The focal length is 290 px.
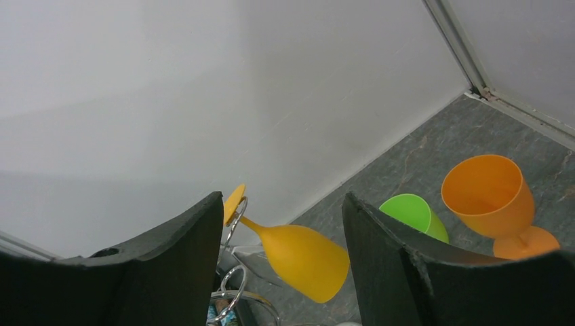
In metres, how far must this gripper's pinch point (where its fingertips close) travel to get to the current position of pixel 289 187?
0.67

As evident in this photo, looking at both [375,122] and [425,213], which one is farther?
[375,122]

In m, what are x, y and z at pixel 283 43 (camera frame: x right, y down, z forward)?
(-0.005, -0.251, 0.609)

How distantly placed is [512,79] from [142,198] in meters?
0.89

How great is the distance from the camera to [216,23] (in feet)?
1.90

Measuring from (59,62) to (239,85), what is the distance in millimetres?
366

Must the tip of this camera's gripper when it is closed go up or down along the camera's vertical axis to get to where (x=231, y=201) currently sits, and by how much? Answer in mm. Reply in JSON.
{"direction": "down", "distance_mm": 28}

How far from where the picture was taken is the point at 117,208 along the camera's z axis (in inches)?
31.83

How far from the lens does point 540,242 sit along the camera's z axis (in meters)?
0.39

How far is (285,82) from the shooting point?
25.78 inches

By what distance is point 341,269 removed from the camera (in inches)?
14.40

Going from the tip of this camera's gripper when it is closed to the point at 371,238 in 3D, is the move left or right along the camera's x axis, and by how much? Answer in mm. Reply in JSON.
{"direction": "right", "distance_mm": 31}

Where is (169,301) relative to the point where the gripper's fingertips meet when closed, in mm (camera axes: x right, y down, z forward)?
(-30, 21, -70)

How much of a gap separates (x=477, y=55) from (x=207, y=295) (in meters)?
0.70

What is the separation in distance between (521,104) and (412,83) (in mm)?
211

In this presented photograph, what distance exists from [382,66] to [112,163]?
69.2cm

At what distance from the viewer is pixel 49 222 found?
0.81 metres

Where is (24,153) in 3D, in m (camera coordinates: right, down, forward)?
(-0.629, -0.024, 0.699)

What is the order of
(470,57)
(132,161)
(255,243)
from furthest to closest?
(255,243) > (132,161) > (470,57)

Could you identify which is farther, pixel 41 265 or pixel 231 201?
pixel 231 201

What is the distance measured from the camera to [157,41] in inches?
23.13

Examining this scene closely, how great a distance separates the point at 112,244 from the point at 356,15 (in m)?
0.91

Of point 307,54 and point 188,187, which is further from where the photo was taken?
point 188,187

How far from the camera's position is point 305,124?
2.346ft

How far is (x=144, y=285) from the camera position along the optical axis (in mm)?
65

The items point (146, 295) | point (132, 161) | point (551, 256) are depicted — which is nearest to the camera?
point (551, 256)

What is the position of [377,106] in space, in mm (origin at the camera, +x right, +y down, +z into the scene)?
(219, -136, 701)
